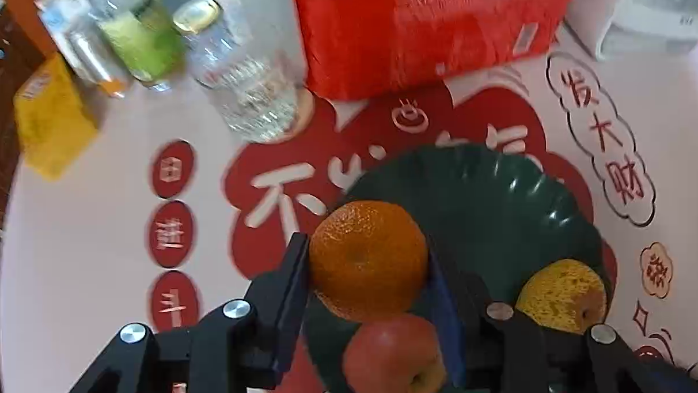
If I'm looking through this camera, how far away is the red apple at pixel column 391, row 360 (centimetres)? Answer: about 17.8 centimetres
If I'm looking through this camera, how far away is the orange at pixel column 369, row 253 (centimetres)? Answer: about 10.2 centimetres
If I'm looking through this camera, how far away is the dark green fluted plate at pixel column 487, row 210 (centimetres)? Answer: about 27.3 centimetres
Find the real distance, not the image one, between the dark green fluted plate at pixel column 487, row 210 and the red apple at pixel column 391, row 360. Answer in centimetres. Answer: about 14.7 centimetres
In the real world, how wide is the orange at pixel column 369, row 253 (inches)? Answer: about 1.5 inches
